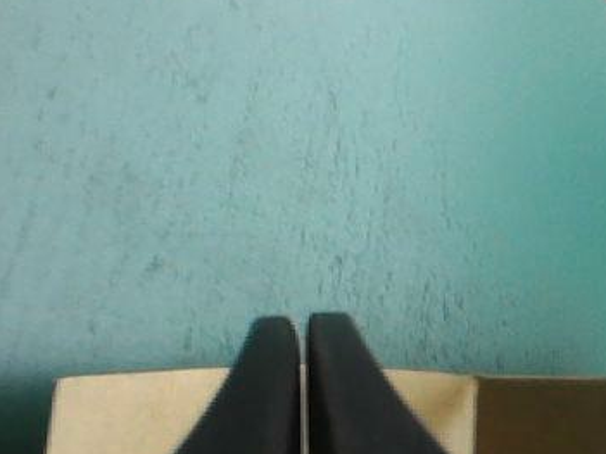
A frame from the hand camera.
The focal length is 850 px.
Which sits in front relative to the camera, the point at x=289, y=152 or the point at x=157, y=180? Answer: the point at x=157, y=180
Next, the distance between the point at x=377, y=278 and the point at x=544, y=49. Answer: 11 inches
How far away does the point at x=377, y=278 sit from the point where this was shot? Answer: 18 inches
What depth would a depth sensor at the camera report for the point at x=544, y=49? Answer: 25 inches
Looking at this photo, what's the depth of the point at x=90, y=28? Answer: 13 inches
